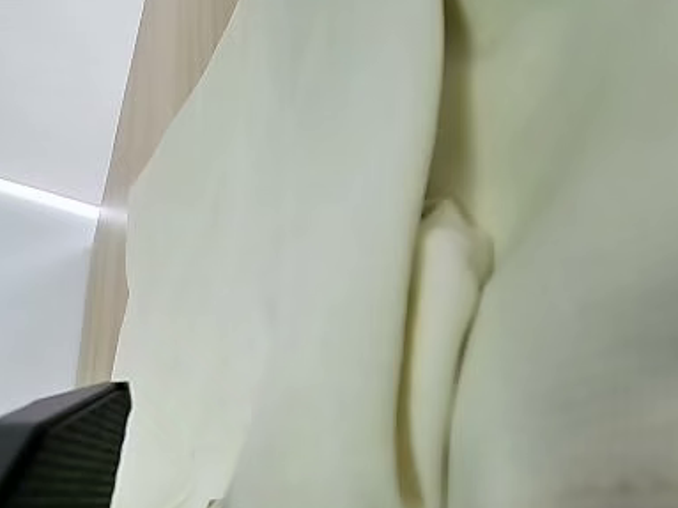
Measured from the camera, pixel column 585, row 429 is 8 cm away.
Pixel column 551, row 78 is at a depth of 10 cm.
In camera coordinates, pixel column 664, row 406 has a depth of 7 cm.
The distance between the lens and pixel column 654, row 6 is 9 cm.
